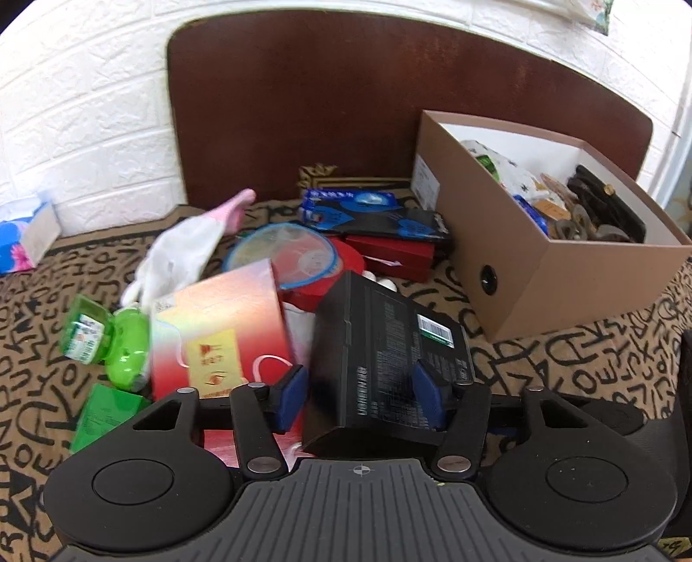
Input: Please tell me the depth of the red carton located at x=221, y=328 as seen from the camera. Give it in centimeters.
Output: Maybe 19.3 centimeters.
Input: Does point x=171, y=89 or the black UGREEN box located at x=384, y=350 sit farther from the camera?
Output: Point x=171, y=89, I'd say.
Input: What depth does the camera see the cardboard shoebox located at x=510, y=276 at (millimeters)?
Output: Close to 232 millimeters.
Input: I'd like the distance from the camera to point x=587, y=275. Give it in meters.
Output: 0.216 meters, roughly.
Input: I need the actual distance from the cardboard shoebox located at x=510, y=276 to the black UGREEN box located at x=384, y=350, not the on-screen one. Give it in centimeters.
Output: 13.5 centimeters
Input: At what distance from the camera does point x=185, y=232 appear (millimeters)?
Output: I'd say 271 millimeters.
